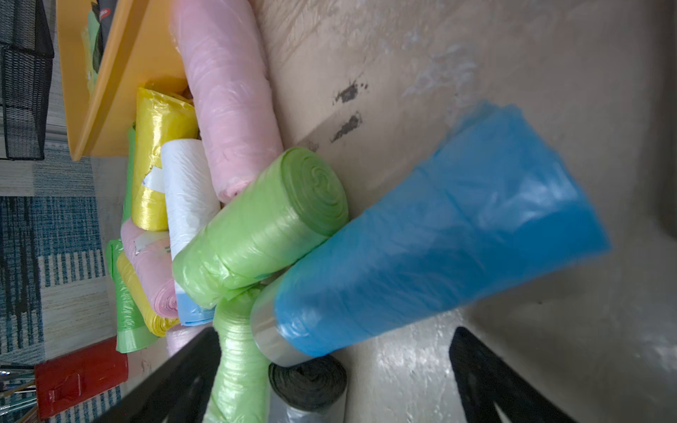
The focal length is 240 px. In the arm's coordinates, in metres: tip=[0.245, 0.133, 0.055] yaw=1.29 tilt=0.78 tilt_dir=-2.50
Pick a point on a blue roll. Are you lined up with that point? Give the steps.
Blue roll: pixel (439, 249)
Where the gripper would land if lowered vertically: (347, 336)
Offset right in the picture: about 0.036 m
Offset up in the picture: about 0.040 m
Picture right, in the arm's axes = (cos(yaw), sin(yaw)) = (cos(1.29), sin(1.29)) = (0.277, 0.961)
Picture up, in the arm's axes = (-sin(yaw), cos(yaw)) = (-0.961, 0.277)
Move = offset right * picture right + offset up * picture up = 0.036 * (0.277, 0.961) + 0.040 * (-0.961, 0.277) = (-0.028, 0.046) m
Target = tip + move = (0.245, 0.133) + (-0.028, 0.046) = (0.217, 0.179) m
Length of the move = sqrt((-0.028)^2 + 0.046^2) = 0.054 m
Lined up (within 0.02 m)? 0.054 >= 0.02, so no
